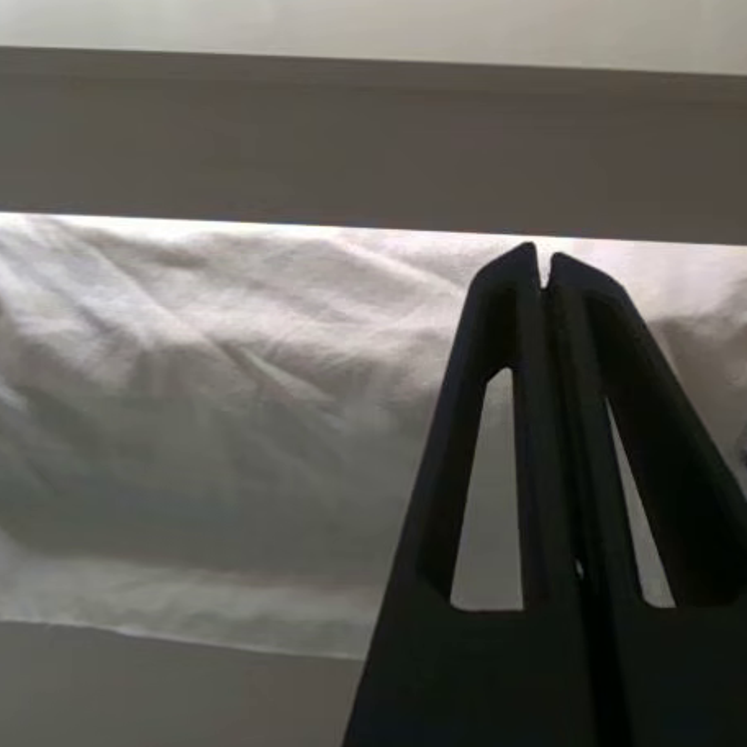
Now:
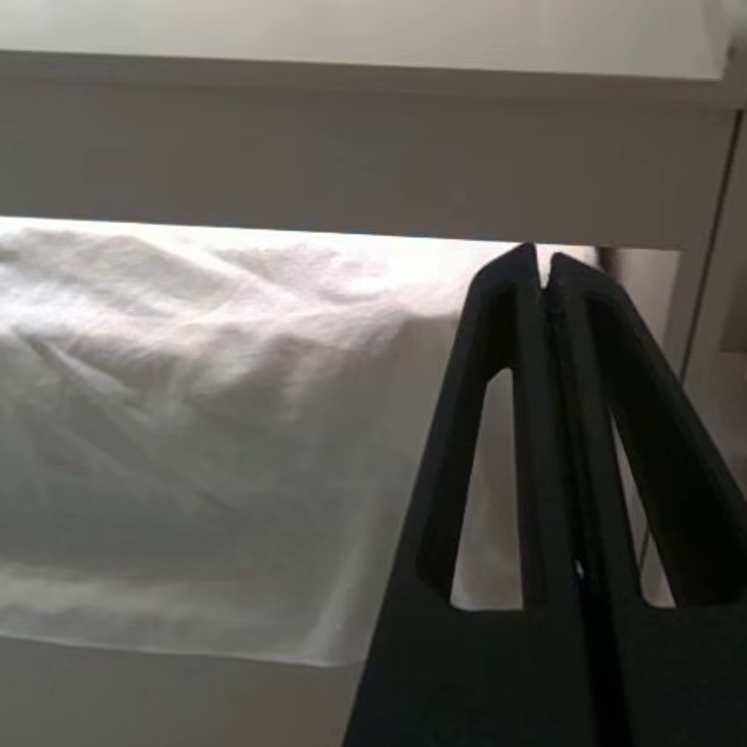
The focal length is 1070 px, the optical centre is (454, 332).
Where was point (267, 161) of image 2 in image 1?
[568, 168]
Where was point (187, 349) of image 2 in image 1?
[386, 355]
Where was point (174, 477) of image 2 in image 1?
[367, 483]
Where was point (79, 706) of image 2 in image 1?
[247, 712]
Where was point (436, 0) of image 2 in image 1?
[731, 8]
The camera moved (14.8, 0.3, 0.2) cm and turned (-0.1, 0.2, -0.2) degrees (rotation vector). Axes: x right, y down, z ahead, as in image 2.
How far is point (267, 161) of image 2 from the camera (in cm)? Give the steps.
Same point in image 1: (568, 168)
Lens distortion: small
Without the rotation = (568, 168) rotated by (0.1, -0.2, 0.2) degrees = (565, 167)
Parallax in x = 565 - 267 = 298 px
Pixels from centre = 565 - 454 = 111 px
Depth = (focal length · move right - pixels from centre · move ahead) / parallax = (1070 · 14.8 - 111 · 0.2) / 298 = (15836 - 22.2) / 298 = 15813.8 / 298 = 53.1 cm
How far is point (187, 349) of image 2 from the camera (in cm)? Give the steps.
Same point in image 1: (386, 355)
Lens distortion: small
Without the rotation = (386, 355) rotated by (0.1, -0.2, 0.2) degrees = (382, 353)
Parallax in x = 382 - 187 = 195 px
Pixels from centre = 382 - 454 = -72 px
Depth = (focal length · move right - pixels from centre · move ahead) / parallax = (1070 · 14.8 - (-72) · 0.2) / 195 = (15836 - (-14.4)) / 195 = 15850.4 / 195 = 81.3 cm
